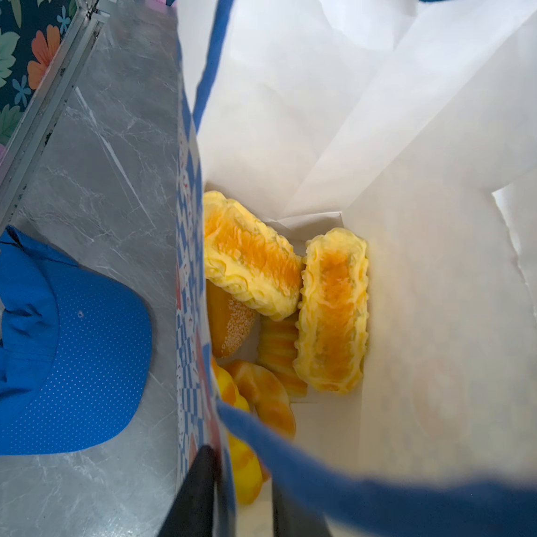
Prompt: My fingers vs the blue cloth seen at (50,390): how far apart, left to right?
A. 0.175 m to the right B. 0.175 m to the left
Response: B

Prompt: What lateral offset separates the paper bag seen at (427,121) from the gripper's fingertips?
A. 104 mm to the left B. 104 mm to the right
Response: B

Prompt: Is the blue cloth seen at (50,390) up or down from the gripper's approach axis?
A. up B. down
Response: B

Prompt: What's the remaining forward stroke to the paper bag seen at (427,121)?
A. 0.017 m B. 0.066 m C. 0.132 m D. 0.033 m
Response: C

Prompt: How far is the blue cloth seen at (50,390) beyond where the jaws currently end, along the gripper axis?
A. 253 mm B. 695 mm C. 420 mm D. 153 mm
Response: D

